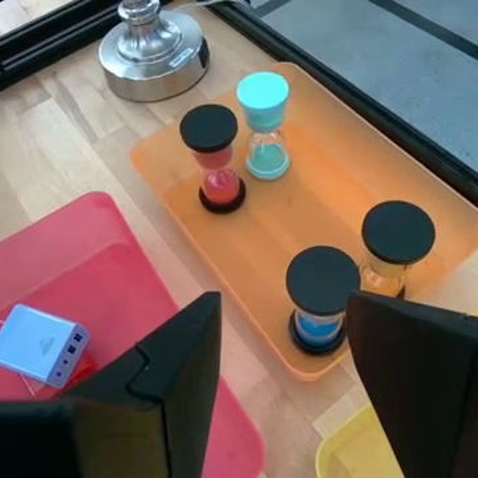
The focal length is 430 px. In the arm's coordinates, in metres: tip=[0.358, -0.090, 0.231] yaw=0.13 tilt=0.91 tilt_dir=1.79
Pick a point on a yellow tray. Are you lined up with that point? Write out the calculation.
Yellow tray: at (355, 456)
Where the gripper would land if it went straight down: (302, 434)
Offset right in the image ≈ 0.036 m
Offset up in the image ≈ -0.015 m
Image right, in the arm's axes = (cos(yaw), sin(yaw)) = (cos(0.13), sin(0.13)) = (0.992, 0.130)
Image up, in the arm's axes = (-sin(yaw), cos(yaw)) = (-0.130, 0.992)
Move = offset right · image right + offset up · image up = 0.036 · (0.992, 0.130) + (-0.015) · (-0.130, 0.992) = (0.038, -0.010) m
New position = tip + move = (0.358, -0.090) + (0.038, -0.010) = (0.396, -0.100) m
Distance to move = √(0.038² + (-0.010)²) = 0.039 m
Lined up (within 0.02 m)? 0.039 ≥ 0.02, so no
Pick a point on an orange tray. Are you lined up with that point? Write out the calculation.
Orange tray: at (352, 171)
Where the gripper would land if it went straight down: (302, 434)
Offset right in the image ≈ 0.064 m
Offset up in the image ≈ 0.241 m
Image right, in the arm's axes = (cos(yaw), sin(yaw)) = (cos(0.13), sin(0.13)) = (0.992, 0.130)
Image up, in the arm's axes = (-sin(yaw), cos(yaw)) = (-0.130, 0.992)
Move = offset right · image right + offset up · image up = 0.064 · (0.992, 0.130) + 0.241 · (-0.130, 0.992) = (0.032, 0.247) m
New position = tip + move = (0.358, -0.090) + (0.032, 0.247) = (0.390, 0.157) m
Distance to move = √(0.032² + 0.247²) = 0.249 m
Lined up (within 0.02 m)? 0.249 ≥ 0.02, so no
